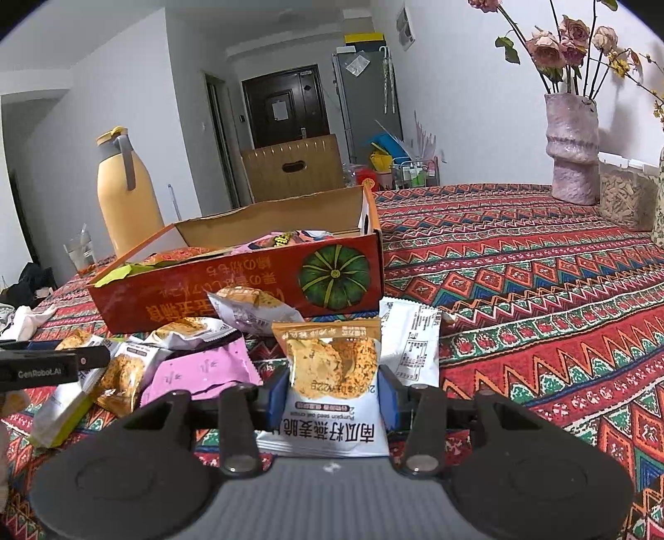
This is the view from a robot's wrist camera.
quick q: point (357, 121) under 1 metre from the cam? Answer: No.
Depth-wise, which is further back, point (150, 415) or point (411, 147)? Answer: point (411, 147)
which one is more distant point (255, 96) or point (195, 155) Answer: point (255, 96)
the camera and point (217, 146) less than 2 metres apart? Answer: No.
Tell me the distance from the viewpoint to point (259, 317). Report lengths in m. No need to be exact. Number only. Answer: 0.2
